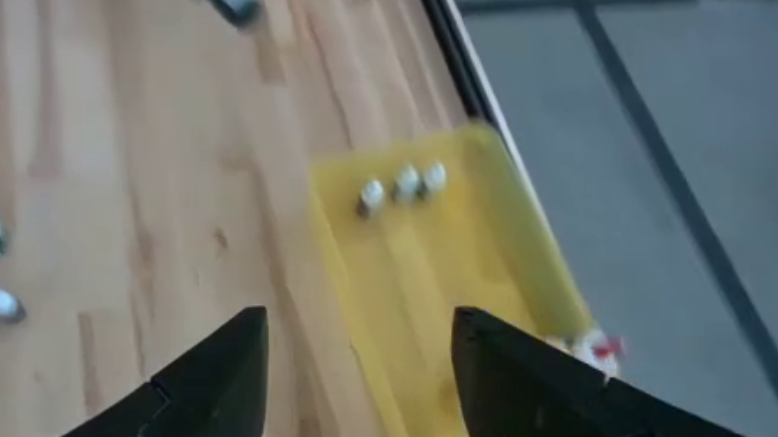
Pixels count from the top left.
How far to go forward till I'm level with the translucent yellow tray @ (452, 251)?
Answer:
That'd be 40.8cm.
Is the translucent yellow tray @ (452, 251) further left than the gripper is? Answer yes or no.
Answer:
no
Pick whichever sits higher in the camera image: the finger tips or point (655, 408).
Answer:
The finger tips are higher in the camera image.
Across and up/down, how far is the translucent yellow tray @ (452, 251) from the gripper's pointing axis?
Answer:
The gripper should go 11.5cm right and 14.6cm down.
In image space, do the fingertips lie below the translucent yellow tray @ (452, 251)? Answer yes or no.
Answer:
Yes.
